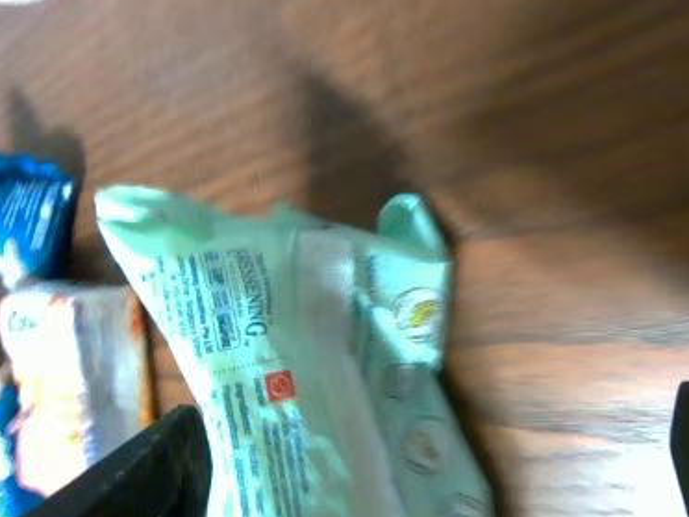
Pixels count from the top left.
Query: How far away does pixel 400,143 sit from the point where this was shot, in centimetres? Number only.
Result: 14.6
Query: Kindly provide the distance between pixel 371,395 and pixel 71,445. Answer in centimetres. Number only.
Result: 12.0
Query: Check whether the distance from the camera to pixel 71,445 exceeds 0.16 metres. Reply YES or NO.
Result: YES
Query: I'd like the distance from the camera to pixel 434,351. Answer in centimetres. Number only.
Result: 14.1
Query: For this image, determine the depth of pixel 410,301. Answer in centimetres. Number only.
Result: 13.7
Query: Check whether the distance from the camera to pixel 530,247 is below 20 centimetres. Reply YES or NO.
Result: YES
